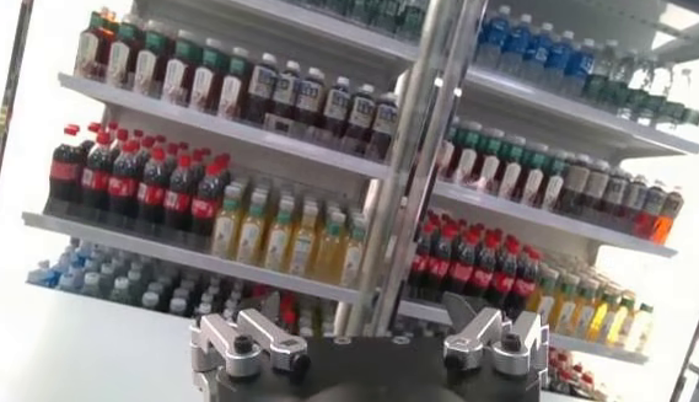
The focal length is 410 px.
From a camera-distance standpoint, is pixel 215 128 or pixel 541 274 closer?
pixel 215 128

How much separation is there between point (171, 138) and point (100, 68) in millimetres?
368

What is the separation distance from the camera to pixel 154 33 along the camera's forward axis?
3.378 ft

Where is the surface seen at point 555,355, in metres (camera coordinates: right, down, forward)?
(0.709, 0.531, 1.400)

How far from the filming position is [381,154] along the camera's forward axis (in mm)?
1163

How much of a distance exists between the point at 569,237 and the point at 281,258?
1.188 m

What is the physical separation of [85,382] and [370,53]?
1.047m

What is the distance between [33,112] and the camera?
147.8cm

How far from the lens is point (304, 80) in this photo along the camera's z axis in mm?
1098

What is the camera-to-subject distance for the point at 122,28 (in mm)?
1011

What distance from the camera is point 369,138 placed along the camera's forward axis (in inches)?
45.91

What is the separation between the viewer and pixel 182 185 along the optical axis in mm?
1039

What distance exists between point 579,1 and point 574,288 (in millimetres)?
976

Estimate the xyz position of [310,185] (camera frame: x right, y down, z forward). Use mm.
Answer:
(-141, -57, 1453)

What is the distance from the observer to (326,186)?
1458mm

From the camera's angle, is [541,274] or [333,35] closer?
[333,35]

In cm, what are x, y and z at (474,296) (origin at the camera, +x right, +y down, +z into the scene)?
(37.1, 28.3, 120.7)

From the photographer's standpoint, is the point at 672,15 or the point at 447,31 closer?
the point at 447,31

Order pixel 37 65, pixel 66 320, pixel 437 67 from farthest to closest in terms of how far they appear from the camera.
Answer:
pixel 37 65, pixel 437 67, pixel 66 320

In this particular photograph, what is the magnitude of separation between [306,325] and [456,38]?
2.840 ft

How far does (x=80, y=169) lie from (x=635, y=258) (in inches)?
70.70

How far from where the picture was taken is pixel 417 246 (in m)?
1.163

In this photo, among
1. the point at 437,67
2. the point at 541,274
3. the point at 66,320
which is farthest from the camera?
the point at 541,274
